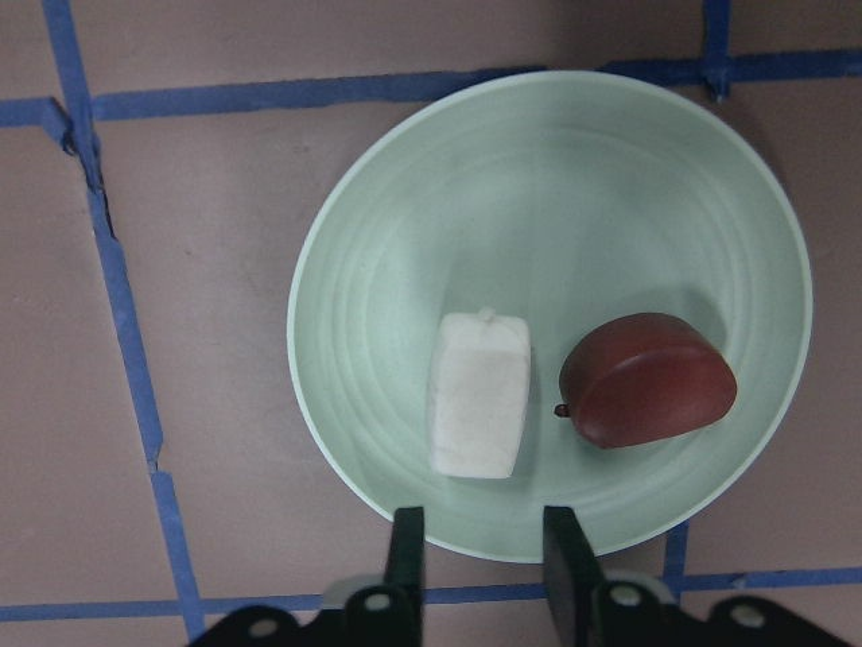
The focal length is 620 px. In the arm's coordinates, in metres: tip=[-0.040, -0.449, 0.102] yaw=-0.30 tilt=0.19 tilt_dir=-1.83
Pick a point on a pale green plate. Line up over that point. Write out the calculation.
Pale green plate: at (567, 201)
Going straight down, the gripper lands at: (468, 424)
Gap right in the picture ~ 0.041 m
Gap up in the picture ~ 0.076 m
Picture right, in the arm's axes = (cos(yaw), sin(yaw)) = (cos(-0.30), sin(-0.30)) = (0.955, -0.296)
Picture up, in the arm's axes = (-sin(yaw), cos(yaw)) = (0.296, 0.955)
Move = gap right * picture right + gap up * picture up = 0.041 * (0.955, -0.296) + 0.076 * (0.296, 0.955) = (0.062, 0.060) m
New position = tip + move = (-0.040, -0.449) + (0.062, 0.060) = (0.022, -0.389) m
Distance to move = sqrt(0.062**2 + 0.060**2) = 0.086 m
Already lined up (within 0.02 m)? 0.086 >= 0.02, so no
